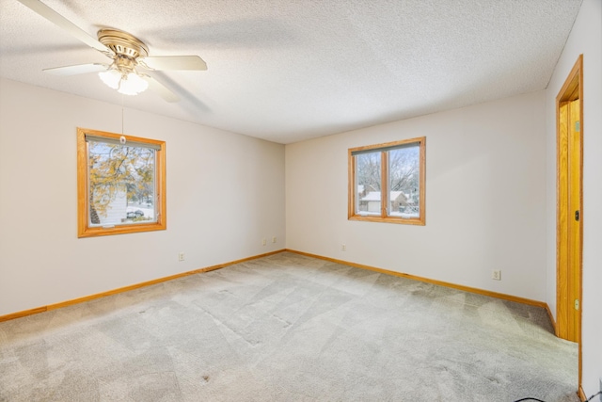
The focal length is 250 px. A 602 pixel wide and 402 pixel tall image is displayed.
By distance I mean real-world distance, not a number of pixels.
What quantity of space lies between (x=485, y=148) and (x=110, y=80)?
3.83 m

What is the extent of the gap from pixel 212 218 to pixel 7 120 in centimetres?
246

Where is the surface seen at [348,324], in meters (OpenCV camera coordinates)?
(0.46, 1.18, 2.38)

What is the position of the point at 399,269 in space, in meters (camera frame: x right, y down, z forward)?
(1.49, 1.04, 3.75)

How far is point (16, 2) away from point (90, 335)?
246 cm

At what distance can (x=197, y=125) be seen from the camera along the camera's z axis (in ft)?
12.8

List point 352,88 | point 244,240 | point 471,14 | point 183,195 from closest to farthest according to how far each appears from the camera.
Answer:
point 471,14 < point 352,88 < point 183,195 < point 244,240

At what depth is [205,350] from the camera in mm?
1979

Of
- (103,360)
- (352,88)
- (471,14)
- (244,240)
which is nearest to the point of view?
(471,14)

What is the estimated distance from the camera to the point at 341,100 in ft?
9.57

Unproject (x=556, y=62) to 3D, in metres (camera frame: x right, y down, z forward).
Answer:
(2.17, -1.17, 2.11)

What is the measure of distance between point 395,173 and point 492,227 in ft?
4.67

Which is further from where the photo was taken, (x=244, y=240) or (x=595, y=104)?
(x=244, y=240)

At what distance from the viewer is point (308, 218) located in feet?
16.4

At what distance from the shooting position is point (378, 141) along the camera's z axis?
13.0 feet

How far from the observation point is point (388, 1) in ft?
4.74

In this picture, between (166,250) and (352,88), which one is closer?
(352,88)

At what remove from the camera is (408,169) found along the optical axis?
12.2 feet

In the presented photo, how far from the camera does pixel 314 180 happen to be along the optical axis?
4875 millimetres

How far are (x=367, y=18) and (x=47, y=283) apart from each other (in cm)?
391

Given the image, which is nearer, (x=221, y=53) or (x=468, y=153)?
(x=221, y=53)

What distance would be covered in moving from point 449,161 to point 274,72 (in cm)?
249

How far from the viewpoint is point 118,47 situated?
1784 mm
